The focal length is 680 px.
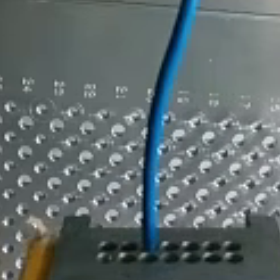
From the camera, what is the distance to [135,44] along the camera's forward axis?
1.416ft

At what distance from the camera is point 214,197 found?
45.8 cm

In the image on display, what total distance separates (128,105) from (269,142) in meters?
0.096

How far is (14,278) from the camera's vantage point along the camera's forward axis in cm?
47.5

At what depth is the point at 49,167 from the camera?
45.5cm

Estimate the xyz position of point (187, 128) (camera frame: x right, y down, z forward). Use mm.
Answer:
(31, -7, 446)

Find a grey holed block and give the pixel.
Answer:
[174,274]

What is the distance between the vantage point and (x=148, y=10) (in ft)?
1.396

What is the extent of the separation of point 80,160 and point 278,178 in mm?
132

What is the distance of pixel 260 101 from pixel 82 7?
12.7 centimetres

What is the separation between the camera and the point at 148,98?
1.448 feet

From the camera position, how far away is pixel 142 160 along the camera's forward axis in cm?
45.3

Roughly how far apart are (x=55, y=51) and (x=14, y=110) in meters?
0.047

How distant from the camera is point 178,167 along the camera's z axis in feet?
1.490

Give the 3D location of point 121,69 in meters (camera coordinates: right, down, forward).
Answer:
(-0.011, -0.045, 0.436)
